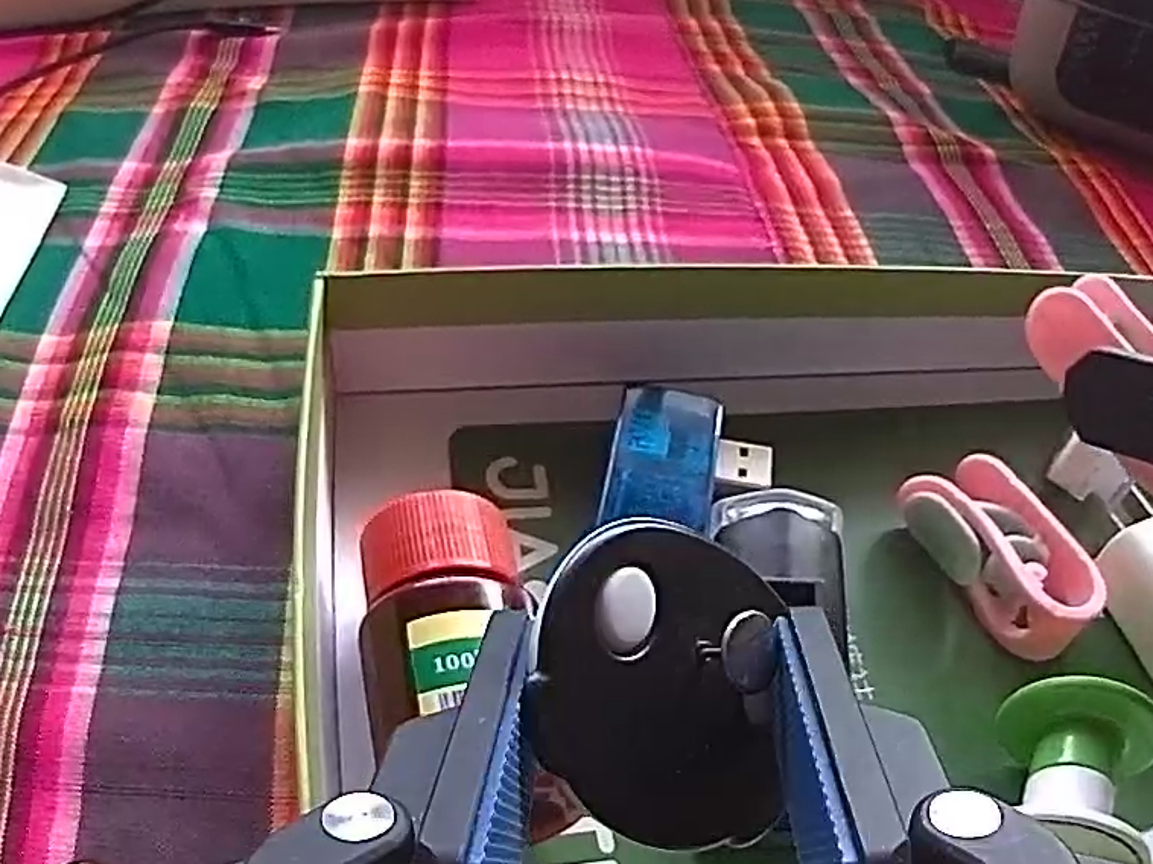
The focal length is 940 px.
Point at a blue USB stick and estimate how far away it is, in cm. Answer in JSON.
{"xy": [665, 432], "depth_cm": 19.1}
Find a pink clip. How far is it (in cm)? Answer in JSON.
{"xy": [1000, 565], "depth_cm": 18.2}
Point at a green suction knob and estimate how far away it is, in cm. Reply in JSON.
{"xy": [1076, 740], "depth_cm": 14.6}
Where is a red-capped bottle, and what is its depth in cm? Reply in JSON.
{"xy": [428, 594], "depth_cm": 14.2}
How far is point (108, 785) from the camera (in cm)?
13.6
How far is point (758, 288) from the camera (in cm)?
20.8
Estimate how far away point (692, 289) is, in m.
0.21
